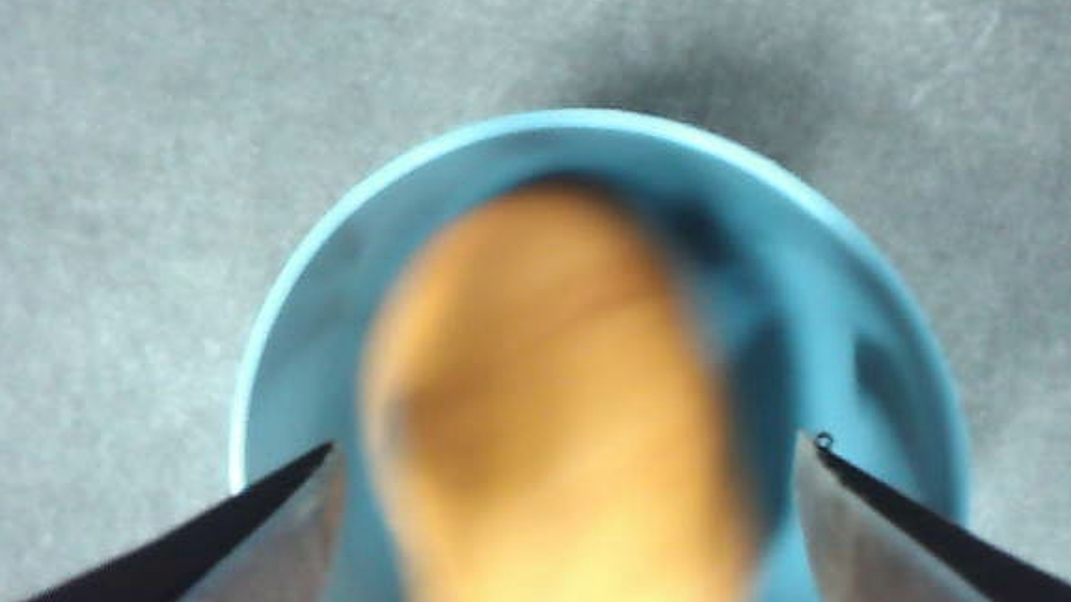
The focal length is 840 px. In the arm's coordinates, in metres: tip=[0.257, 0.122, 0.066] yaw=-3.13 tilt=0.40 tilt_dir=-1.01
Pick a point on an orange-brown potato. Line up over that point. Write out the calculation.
Orange-brown potato: pixel (554, 444)
Going straight down, the gripper lands at: (576, 463)
Gap right in the image ~ -0.003 m
Gap up in the image ~ 0.003 m
Image right, in the arm's axes = (cos(yaw), sin(yaw)) = (cos(-3.13), sin(-3.13)) = (-1.000, -0.012)
Image up, in the arm's axes = (-sin(yaw), cos(yaw)) = (0.012, -1.000)
Move = gap right * image right + gap up * image up = -0.003 * (-1.000, -0.012) + 0.003 * (0.012, -1.000) = (0.003, -0.003) m
New position = tip + move = (0.257, 0.122) + (0.003, -0.003) = (0.260, 0.119) m
Length of the move = sqrt(0.003**2 + (-0.003)**2) = 0.004 m
Already lined up (within 0.02 m)? 0.004 < 0.02, so yes
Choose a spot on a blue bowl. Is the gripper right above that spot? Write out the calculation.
Blue bowl: pixel (861, 342)
Going straight down, the gripper lands at: (576, 463)
Gap right in the image ~ 0.045 m
Gap up in the image ~ 0.019 m
Image right, in the arm's axes = (cos(yaw), sin(yaw)) = (cos(-3.13), sin(-3.13)) = (-1.000, -0.012)
Image up, in the arm's axes = (-sin(yaw), cos(yaw)) = (0.012, -1.000)
Move = gap right * image right + gap up * image up = 0.045 * (-1.000, -0.012) + 0.019 * (0.012, -1.000) = (-0.045, -0.020) m
New position = tip + move = (0.257, 0.122) + (-0.045, -0.020) = (0.212, 0.102) m
Length of the move = sqrt((-0.045)**2 + (-0.020)**2) = 0.049 m
Lined up (within 0.02 m)? 0.049 >= 0.02, so no
